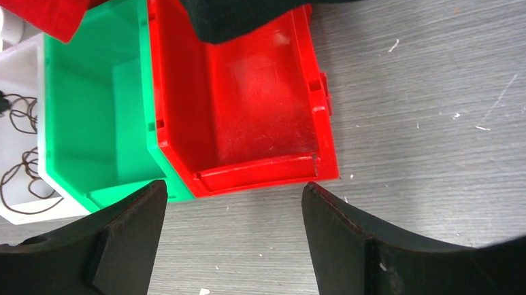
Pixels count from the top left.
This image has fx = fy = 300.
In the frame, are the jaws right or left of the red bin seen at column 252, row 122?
left
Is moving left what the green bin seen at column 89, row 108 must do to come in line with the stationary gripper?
Nope
